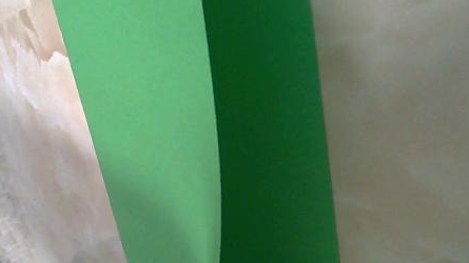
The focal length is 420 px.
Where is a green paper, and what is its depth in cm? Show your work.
Location: (279, 259)
Opposite edges: (217, 118), (321, 108)
Apparent span = sqrt((321 - 217)**2 + (118 - 108)**2) = 104 px
Actual span ~ 2.1 cm
Depth = focal length * actual span / apparent span = 420 * 2.1 / 104 = 8.5 cm
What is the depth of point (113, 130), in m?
0.138
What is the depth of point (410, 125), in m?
0.063
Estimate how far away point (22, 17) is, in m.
0.164
